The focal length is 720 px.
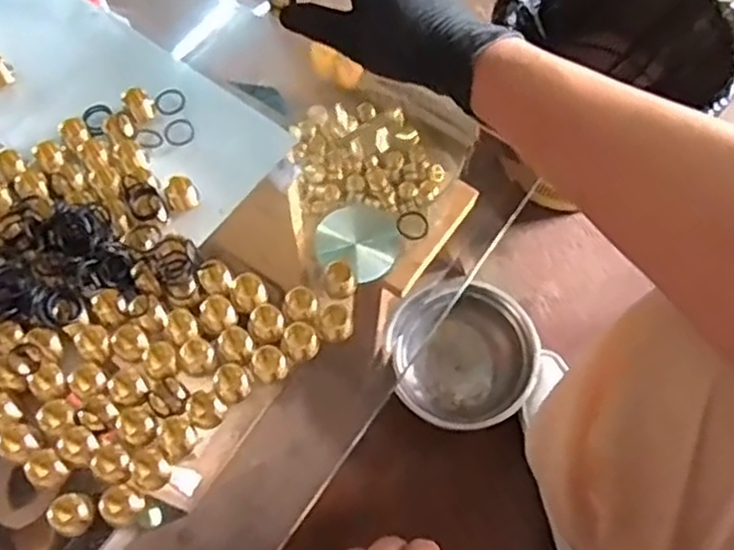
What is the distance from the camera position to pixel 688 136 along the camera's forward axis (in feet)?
1.206

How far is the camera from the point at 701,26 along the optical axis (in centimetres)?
89.1

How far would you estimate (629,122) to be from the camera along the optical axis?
0.387 metres

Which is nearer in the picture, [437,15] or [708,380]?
[708,380]

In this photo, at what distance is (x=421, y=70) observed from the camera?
1.528 feet

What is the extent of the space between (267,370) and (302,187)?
1.183ft

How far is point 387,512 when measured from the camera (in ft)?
2.712

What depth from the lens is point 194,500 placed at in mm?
826

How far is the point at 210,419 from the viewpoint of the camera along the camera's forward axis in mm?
391

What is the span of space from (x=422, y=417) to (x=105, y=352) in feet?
1.649

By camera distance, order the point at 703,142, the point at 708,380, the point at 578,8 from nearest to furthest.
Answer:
the point at 703,142
the point at 708,380
the point at 578,8

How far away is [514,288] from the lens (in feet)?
3.223

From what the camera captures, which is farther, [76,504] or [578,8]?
[578,8]

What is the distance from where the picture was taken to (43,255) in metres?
0.410

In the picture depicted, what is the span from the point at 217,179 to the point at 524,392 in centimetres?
53.6

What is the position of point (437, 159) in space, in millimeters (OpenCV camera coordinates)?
(73, -120, 752)

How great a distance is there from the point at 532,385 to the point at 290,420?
299mm

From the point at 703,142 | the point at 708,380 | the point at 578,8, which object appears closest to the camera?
the point at 703,142

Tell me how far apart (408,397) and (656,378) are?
456 millimetres

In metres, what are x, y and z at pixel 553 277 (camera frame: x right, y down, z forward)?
(0.248, 0.004, 0.971)

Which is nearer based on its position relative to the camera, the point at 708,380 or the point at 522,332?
the point at 708,380

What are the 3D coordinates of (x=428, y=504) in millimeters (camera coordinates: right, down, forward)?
(71, 266, 838)
